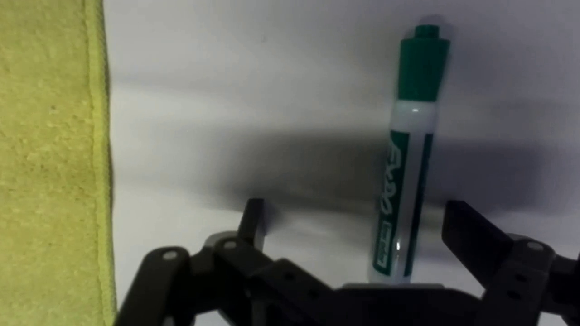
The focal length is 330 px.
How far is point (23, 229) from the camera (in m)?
0.16
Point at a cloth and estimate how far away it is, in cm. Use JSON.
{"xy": [49, 158], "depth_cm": 15.0}
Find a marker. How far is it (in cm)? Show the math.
Position in the image: (405, 181)
Opposite edges: (387, 151), (429, 157)
Apparent size = sqrt((429 - 387)**2 + (157 - 151)**2) = 42 px
Physical size ~ 1.7 cm
Distance = focal length * physical size / apparent size = 330 * 1.7 / 42 = 13.4 cm
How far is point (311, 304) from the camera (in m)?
0.08
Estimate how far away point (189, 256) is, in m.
0.11
